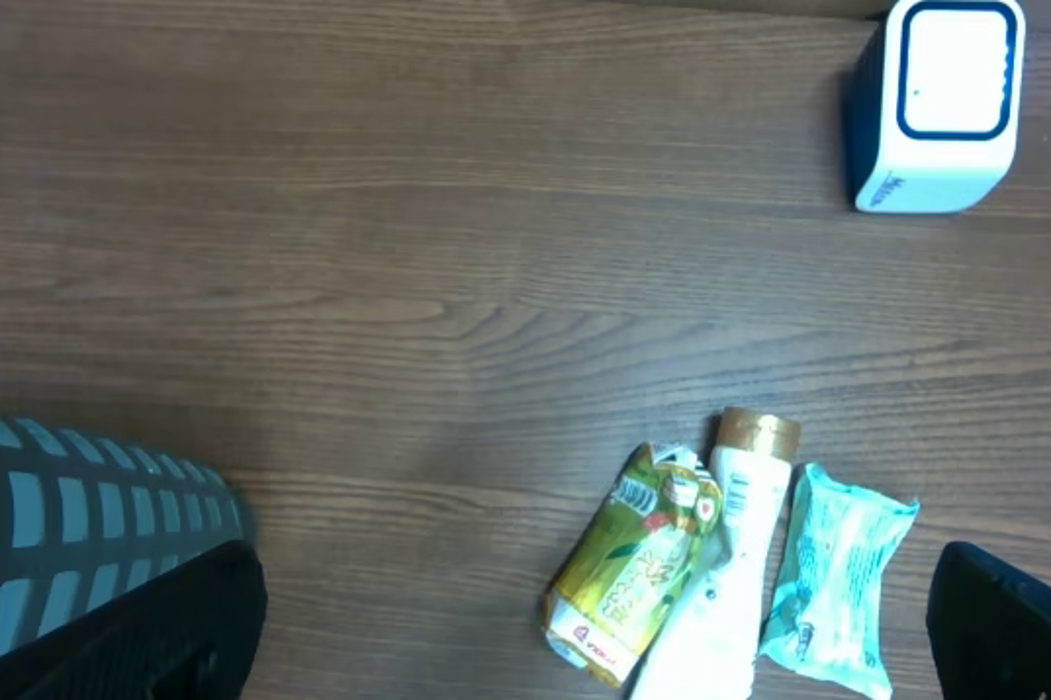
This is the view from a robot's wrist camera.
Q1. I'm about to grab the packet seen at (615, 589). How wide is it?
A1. around 6.5 cm

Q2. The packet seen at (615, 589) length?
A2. around 13.6 cm

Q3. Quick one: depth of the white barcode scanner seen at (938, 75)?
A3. around 39.8 cm

